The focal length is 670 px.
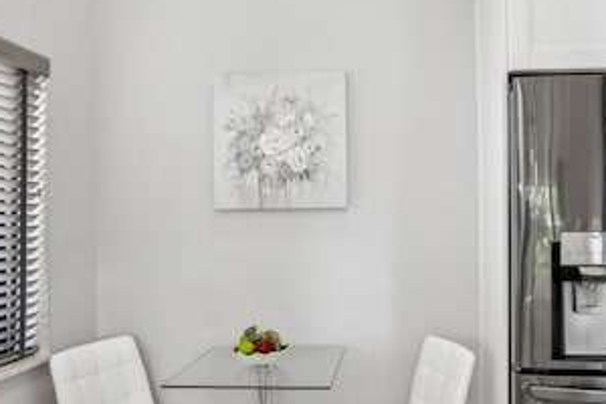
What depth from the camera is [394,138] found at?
3.04 m

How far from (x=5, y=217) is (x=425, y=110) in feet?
5.92

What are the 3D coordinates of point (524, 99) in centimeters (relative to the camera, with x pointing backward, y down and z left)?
(-212, -33, -72)

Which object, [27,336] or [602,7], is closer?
[602,7]

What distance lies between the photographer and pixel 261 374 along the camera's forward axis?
2489 mm

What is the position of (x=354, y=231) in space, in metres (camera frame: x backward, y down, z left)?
(-3.06, 0.14, -0.24)

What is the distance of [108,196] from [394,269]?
139cm

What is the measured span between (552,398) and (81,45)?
8.18ft

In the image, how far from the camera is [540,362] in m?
2.11

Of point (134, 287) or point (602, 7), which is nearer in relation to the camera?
point (602, 7)

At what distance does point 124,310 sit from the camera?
3215 mm

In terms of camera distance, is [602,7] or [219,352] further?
[219,352]

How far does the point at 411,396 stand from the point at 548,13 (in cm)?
172

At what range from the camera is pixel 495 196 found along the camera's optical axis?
2450 millimetres

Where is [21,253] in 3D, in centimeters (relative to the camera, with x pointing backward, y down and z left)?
(-274, 21, 111)

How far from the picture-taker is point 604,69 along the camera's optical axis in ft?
7.23

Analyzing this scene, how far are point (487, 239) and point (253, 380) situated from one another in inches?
43.6

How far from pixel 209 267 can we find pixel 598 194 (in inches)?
70.7

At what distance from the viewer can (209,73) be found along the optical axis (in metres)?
3.18

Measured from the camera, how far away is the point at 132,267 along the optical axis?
3213mm

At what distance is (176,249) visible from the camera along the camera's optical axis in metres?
3.19
